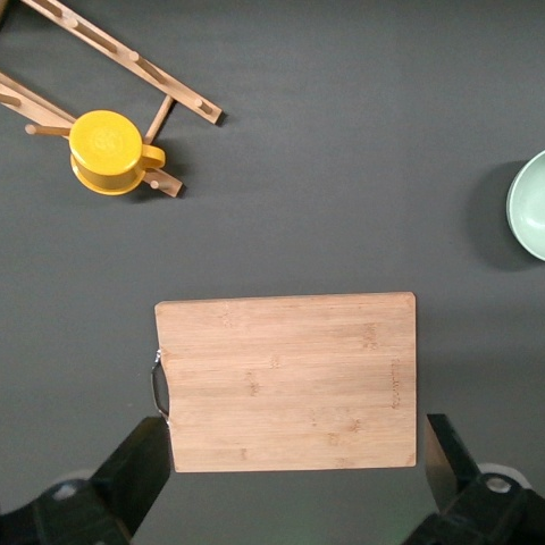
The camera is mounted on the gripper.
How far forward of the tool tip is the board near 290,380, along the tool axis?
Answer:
About 0.401 metres
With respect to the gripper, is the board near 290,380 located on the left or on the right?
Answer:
Left
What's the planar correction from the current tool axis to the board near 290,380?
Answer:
Left: 0.037 metres; down: 0.108 metres
